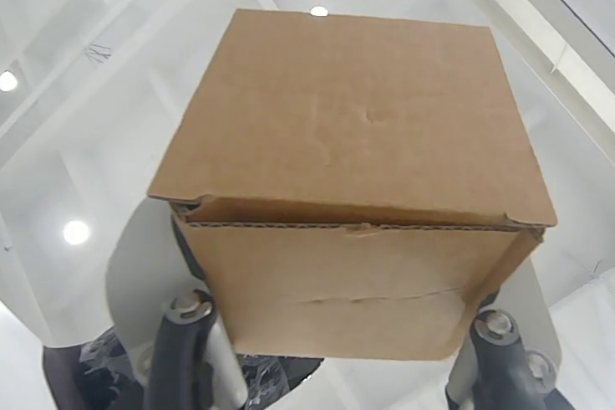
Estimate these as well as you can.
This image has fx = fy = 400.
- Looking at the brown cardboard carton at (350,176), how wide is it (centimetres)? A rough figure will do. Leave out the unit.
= 8
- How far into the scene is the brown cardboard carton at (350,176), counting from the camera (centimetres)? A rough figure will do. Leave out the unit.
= 8
